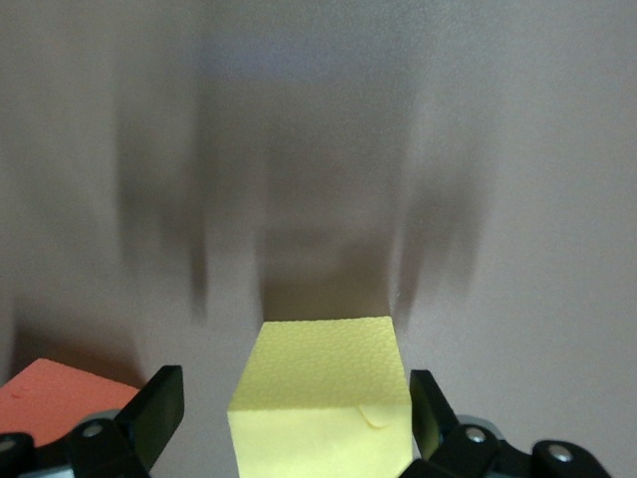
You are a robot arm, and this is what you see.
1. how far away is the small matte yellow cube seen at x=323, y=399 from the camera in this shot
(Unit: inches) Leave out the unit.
4.9
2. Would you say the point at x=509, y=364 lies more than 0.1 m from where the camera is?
Yes.
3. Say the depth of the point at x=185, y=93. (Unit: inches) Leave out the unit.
6.0
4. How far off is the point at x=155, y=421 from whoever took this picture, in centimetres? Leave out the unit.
12.7
